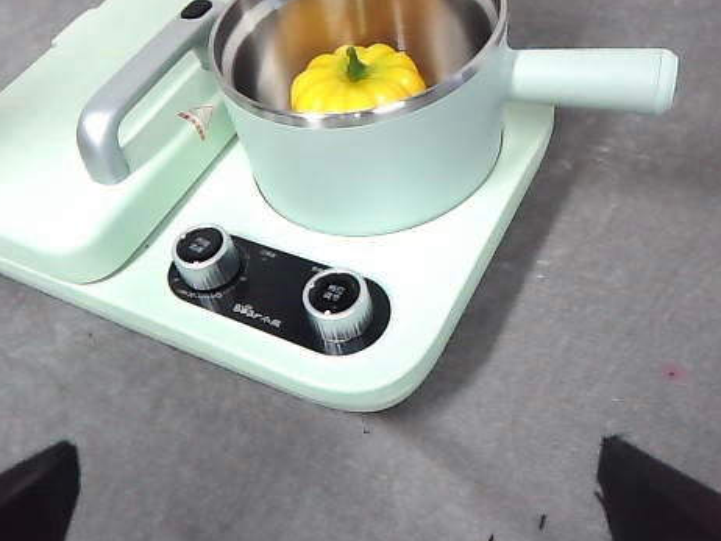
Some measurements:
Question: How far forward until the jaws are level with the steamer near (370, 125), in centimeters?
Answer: 23.5 cm

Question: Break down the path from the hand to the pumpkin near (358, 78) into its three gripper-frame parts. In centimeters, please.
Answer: 1.1 cm to the right / 4.2 cm up / 30.5 cm forward

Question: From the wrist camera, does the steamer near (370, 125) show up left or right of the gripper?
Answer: right

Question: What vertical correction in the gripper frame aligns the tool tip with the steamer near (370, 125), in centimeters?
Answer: 2.6 cm up

